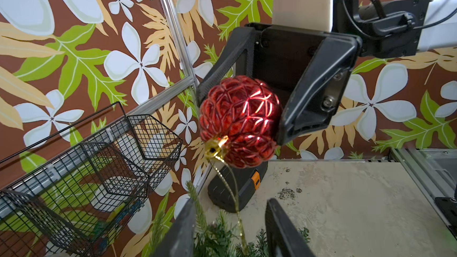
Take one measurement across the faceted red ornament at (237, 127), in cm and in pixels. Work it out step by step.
Physical size ≈ 5.0 cm
Endpoints: (232, 165), (245, 76)
Size in pixels = √((245 − 232)² + (165 − 76)²) = 90 px
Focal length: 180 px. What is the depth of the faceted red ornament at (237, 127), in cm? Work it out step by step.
Depth = focal length × physical size ÷ size in pixels = 180 × 5.0 ÷ 90 = 10.0 cm
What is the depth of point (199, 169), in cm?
80.8
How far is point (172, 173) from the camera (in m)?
0.640
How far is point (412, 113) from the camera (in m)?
0.587
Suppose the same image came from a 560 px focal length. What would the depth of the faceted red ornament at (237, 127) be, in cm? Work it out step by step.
Depth = focal length × physical size ÷ size in pixels = 560 × 5.0 ÷ 90 = 31.1 cm
